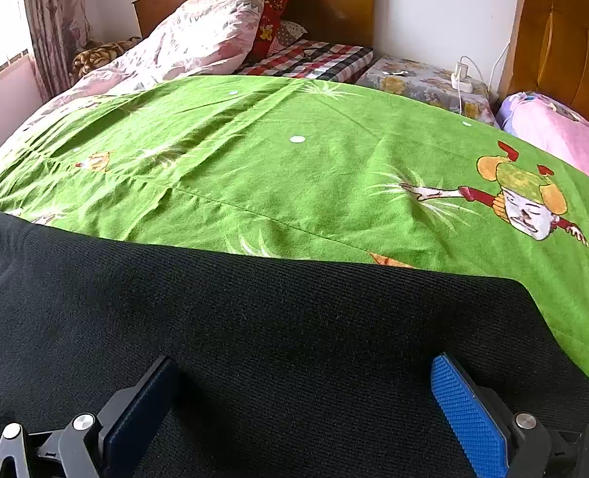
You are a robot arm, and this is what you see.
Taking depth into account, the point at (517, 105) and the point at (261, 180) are 1.06 meters apart.
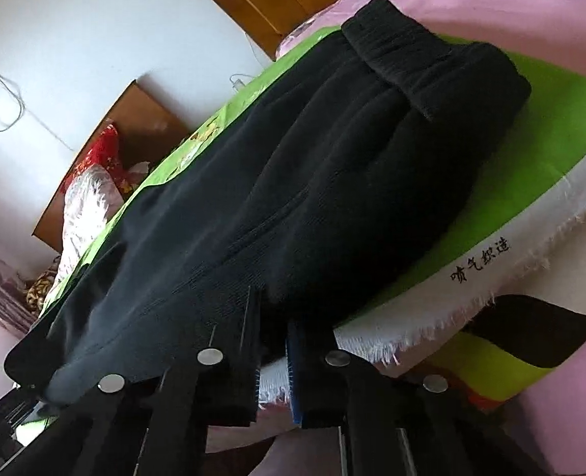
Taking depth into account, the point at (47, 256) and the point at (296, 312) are 2.77 meters apart.
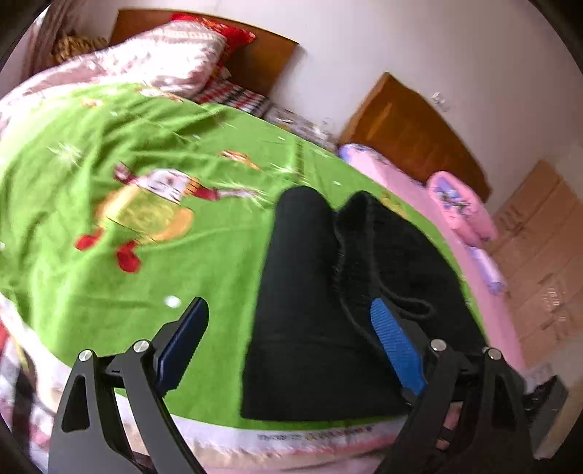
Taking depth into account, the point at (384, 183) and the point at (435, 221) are 0.43 meters apart.
